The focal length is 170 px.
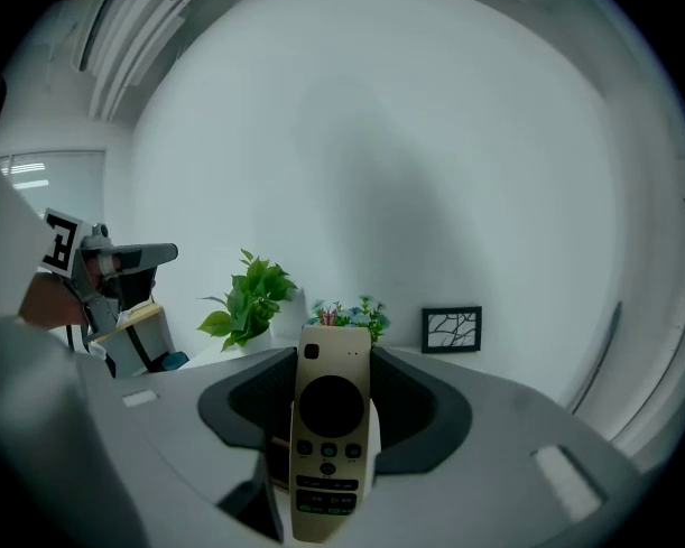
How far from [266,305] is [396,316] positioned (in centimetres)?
32.8

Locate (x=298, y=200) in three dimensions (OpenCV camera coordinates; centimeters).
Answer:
(-11.5, -19.6, 41.7)

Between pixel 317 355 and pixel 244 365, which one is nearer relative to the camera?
pixel 244 365

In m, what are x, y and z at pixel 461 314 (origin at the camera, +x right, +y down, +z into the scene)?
(0.296, 0.102, 0.371)

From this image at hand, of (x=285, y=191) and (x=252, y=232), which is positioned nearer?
(x=285, y=191)

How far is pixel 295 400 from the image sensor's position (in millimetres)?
85

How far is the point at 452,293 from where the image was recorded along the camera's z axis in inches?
14.77

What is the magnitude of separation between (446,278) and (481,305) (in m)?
0.123

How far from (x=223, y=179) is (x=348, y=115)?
460mm

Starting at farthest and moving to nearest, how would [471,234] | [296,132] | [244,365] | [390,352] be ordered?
[296,132]
[471,234]
[390,352]
[244,365]

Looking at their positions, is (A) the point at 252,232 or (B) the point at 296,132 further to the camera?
(A) the point at 252,232

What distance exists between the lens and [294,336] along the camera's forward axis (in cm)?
53.4

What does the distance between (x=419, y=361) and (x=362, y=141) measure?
437mm

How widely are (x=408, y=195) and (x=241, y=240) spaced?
51.8cm

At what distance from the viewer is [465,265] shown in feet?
1.145

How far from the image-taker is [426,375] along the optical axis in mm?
58

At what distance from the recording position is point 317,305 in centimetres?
37.4

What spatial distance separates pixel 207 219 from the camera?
53.6cm

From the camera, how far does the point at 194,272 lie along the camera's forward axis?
2.137ft

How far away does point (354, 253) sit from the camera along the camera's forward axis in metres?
0.418

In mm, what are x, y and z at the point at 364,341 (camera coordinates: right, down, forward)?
(14, 41, 99)

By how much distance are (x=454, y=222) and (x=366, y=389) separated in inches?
15.20

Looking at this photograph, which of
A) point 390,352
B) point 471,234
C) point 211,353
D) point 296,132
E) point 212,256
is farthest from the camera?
point 212,256
